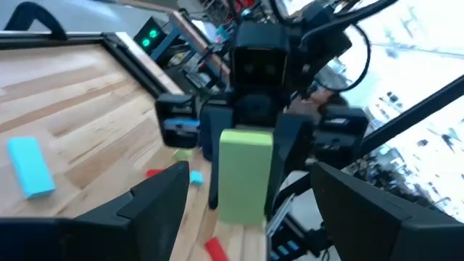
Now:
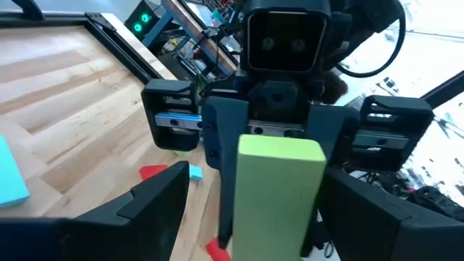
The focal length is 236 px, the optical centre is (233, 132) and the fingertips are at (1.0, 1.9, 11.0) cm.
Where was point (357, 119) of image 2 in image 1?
[313, 123]
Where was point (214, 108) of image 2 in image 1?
[208, 115]
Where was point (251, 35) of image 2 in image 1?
[235, 63]
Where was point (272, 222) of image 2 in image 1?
[245, 193]
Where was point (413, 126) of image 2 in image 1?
[356, 129]
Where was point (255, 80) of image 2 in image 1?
[239, 94]
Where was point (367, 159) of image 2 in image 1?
[329, 155]
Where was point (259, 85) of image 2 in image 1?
[242, 98]
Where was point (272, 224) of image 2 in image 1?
[245, 194]
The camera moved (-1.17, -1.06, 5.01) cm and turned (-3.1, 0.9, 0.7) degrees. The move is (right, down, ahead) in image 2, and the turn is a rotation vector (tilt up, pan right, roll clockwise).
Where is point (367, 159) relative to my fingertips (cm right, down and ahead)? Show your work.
In image 1: (329, 155)
Lens distortion: small
Corrected for the turn = (329, 155) rotated by (3.1, -0.9, -0.7) degrees = (325, 141)
Disparity in x = 325 - 367 = -42 px
Pixels from centre = 325 - 233 = 92 px
Depth = (focal length · move right - pixels from centre · move ahead) / disparity = (236 · (-1.17) - 92 · 5.01) / (-42) = (-276.12 - 460.92) / (-42) = -737.04 / (-42) = 17.5 cm
Right of the camera = (x - centre x) · depth / focal length = (367 - 233) · 17.5 / 236 = 9.9 cm
Down from the camera = (y - centre y) · depth / focal length = (159 - 132) · 17.5 / 236 = 2.0 cm
From the fingertips = (right, down, depth) - fingertips = (9.9, 2.0, 17.5) - (1.0, 1.9, 11.0) = (8.9, 0.1, 6.5) cm
Between the fingers? no
